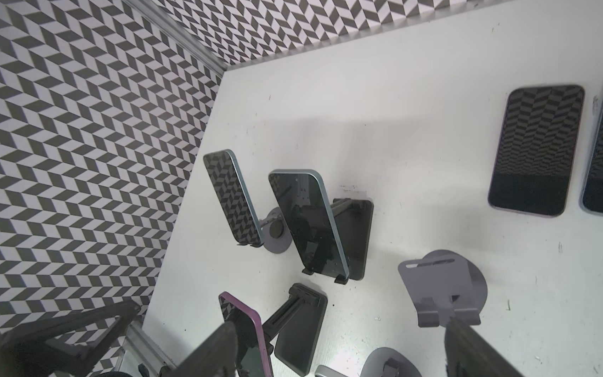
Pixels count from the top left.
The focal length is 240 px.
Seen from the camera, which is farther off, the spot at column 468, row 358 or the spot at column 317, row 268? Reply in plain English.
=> The spot at column 317, row 268, I'd say.
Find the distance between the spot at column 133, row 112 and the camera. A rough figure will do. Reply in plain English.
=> The depth is 653 mm.
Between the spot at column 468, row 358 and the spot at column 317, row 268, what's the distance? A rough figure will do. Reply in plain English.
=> I get 252 mm.
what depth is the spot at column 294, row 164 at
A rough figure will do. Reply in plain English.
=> It's about 479 mm away.
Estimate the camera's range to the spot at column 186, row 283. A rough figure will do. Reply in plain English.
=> 585 mm.
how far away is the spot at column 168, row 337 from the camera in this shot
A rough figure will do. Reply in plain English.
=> The spot at column 168, row 337 sits about 571 mm away.
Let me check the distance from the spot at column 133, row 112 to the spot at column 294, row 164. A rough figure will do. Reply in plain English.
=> Around 458 mm.
